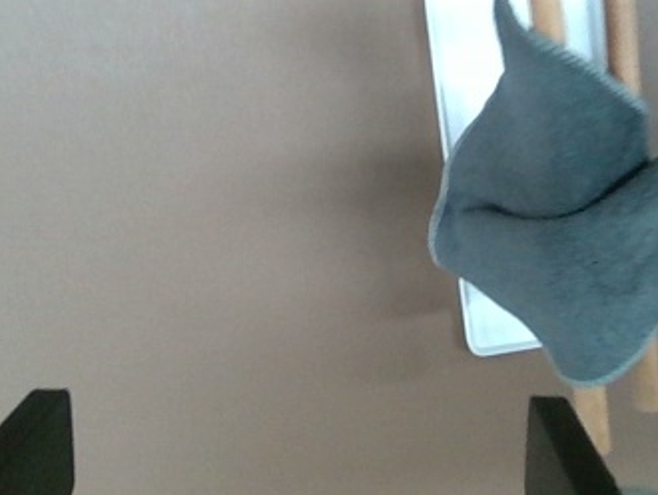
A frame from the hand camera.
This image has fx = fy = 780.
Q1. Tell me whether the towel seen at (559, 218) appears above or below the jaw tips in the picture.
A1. above

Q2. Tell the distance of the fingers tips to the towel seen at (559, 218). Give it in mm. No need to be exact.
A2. 222

